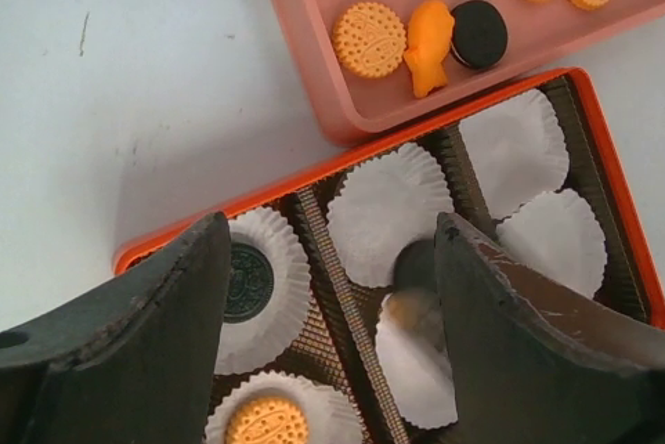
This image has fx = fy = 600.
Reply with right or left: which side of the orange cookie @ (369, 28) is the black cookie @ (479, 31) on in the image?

Right

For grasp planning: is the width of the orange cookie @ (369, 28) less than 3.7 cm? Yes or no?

No

